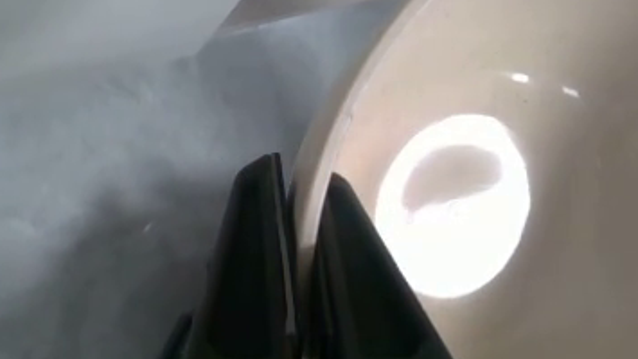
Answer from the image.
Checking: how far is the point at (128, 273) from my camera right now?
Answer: roughly 75.0 cm
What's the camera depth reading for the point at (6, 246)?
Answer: roughly 68.6 cm
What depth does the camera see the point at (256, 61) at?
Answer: roughly 83.5 cm
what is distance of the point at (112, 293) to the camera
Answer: roughly 74.2 cm
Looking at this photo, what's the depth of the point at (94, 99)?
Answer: roughly 73.7 cm
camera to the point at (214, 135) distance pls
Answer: roughly 80.4 cm
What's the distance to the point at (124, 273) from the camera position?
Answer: roughly 74.9 cm
